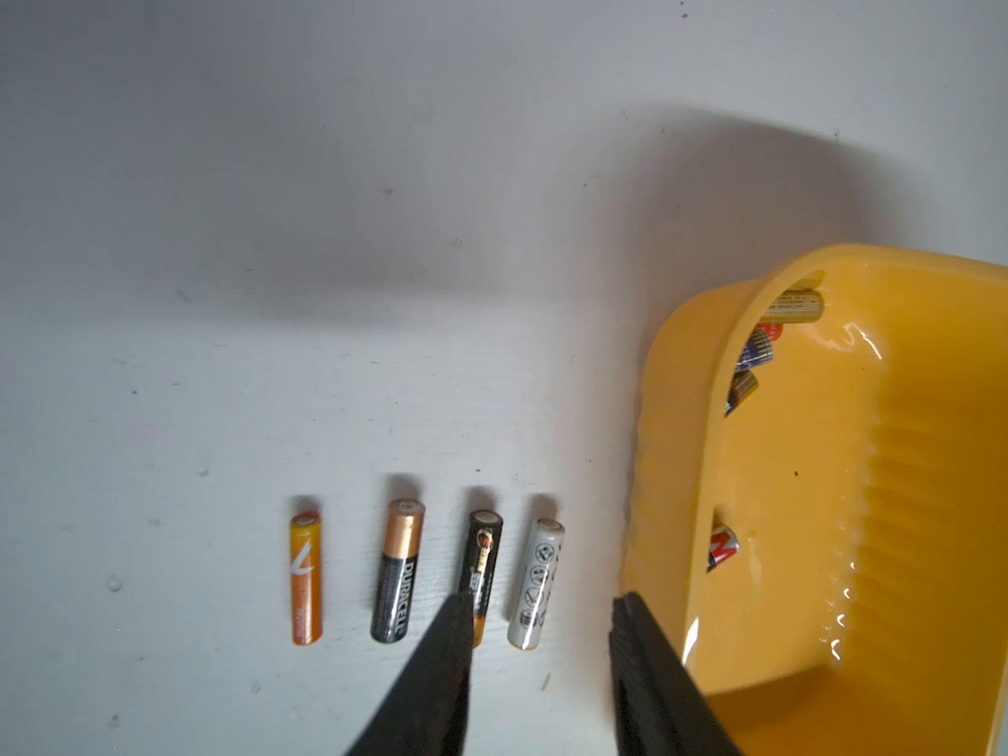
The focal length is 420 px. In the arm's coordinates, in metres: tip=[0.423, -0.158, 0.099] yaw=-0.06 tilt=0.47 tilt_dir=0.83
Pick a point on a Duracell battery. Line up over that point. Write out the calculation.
Duracell battery: at (398, 575)
Going straight down, the gripper lands at: (485, 479)
Gap right in the picture ≈ -0.035 m
Gap up in the picture ≈ -0.026 m
Picture right, in the arm's axes = (cos(yaw), sin(yaw)) = (cos(-0.06), sin(-0.06)) = (0.998, -0.060)
Picture up, in the arm's axes = (-sin(yaw), cos(yaw)) = (0.060, 0.998)
Move = gap right · picture right + gap up · picture up = -0.035 · (0.998, -0.060) + (-0.026) · (0.060, 0.998) = (-0.036, -0.024) m
Goal = tip + move = (0.423, -0.158) + (-0.036, -0.024) = (0.387, -0.182) m
Length of the move = √((-0.036)² + (-0.024)²) = 0.043 m
Lined up already (within 0.02 m)? 0.043 ≥ 0.02, so no
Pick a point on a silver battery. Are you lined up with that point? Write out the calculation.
Silver battery: at (537, 583)
Going straight down, the gripper lands at: (485, 479)
Gap right in the picture ≈ 0.017 m
Gap up in the picture ≈ -0.038 m
Picture right, in the arm's axes = (cos(yaw), sin(yaw)) = (cos(-0.06), sin(-0.06)) = (0.998, -0.060)
Picture up, in the arm's axes = (-sin(yaw), cos(yaw)) = (0.060, 0.998)
Move = gap right · picture right + gap up · picture up = 0.017 · (0.998, -0.060) + (-0.038) · (0.060, 0.998) = (0.015, -0.039) m
Goal = tip + move = (0.423, -0.158) + (0.015, -0.039) = (0.438, -0.197) m
Length of the move = √(0.015² + (-0.039)²) = 0.042 m
Lined up (within 0.02 m)? 0.042 ≥ 0.02, so no
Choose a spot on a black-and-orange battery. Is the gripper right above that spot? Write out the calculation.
Black-and-orange battery: at (483, 562)
Going straight down, the gripper lands at: (485, 479)
Gap right in the picture ≈ -0.003 m
Gap up in the picture ≈ -0.026 m
Picture right, in the arm's axes = (cos(yaw), sin(yaw)) = (cos(-0.06), sin(-0.06)) = (0.998, -0.060)
Picture up, in the arm's axes = (-sin(yaw), cos(yaw)) = (0.060, 0.998)
Move = gap right · picture right + gap up · picture up = -0.003 · (0.998, -0.060) + (-0.026) · (0.060, 0.998) = (-0.005, -0.026) m
Goal = tip + move = (0.423, -0.158) + (-0.005, -0.026) = (0.418, -0.184) m
Length of the move = √((-0.005)² + (-0.026)²) = 0.026 m
Lined up (within 0.02 m)? 0.026 ≥ 0.02, so no
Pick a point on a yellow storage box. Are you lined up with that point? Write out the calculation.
Yellow storage box: at (968, 458)
Going straight down, the gripper lands at: (485, 479)
Gap right in the picture ≈ 0.209 m
Gap up in the picture ≈ 0.002 m
Picture right, in the arm's axes = (cos(yaw), sin(yaw)) = (cos(-0.06), sin(-0.06)) = (0.998, -0.060)
Picture up, in the arm's axes = (-sin(yaw), cos(yaw)) = (0.060, 0.998)
Move = gap right · picture right + gap up · picture up = 0.209 · (0.998, -0.060) + 0.002 · (0.060, 0.998) = (0.209, -0.011) m
Goal = tip + move = (0.423, -0.158) + (0.209, -0.011) = (0.632, -0.169) m
Length of the move = √(0.209² + (-0.011)²) = 0.209 m
Lined up (within 0.02 m)? 0.209 ≥ 0.02, so no
